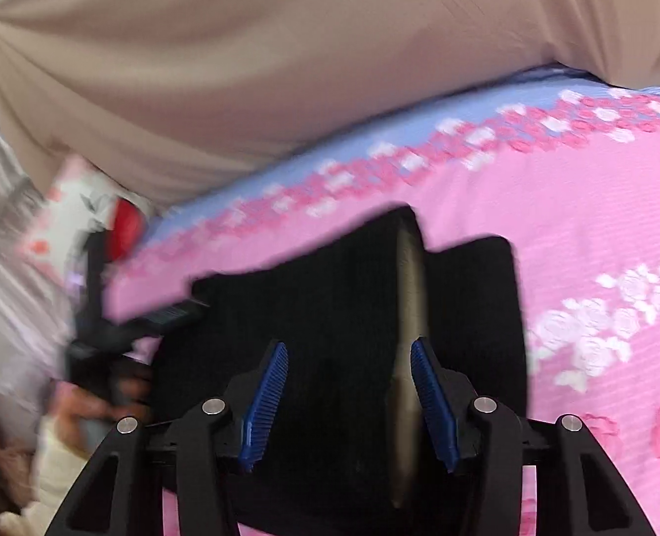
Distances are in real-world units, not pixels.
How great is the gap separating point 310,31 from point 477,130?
23.9cm

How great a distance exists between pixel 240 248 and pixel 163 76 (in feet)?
1.000

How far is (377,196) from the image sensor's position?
0.328 m

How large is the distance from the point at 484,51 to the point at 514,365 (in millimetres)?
387

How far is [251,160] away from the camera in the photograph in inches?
21.66

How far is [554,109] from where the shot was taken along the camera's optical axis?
26.8cm

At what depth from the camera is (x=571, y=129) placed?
23.7cm

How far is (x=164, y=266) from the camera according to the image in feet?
1.708

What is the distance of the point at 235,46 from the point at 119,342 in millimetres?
371

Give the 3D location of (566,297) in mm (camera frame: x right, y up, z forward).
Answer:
(145, -18, 147)

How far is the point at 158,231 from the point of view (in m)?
0.715

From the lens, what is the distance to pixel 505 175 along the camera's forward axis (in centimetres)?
24.8

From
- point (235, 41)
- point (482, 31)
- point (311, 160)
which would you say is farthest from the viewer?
point (311, 160)

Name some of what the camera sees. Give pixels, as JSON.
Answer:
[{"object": "tan strip", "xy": [410, 334]}, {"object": "pants", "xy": [329, 334]}]

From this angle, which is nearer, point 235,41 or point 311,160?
point 235,41

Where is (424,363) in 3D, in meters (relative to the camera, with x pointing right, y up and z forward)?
(0.032, -0.032, 0.097)

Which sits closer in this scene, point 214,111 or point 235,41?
point 235,41

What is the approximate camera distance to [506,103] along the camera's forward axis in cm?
32.0
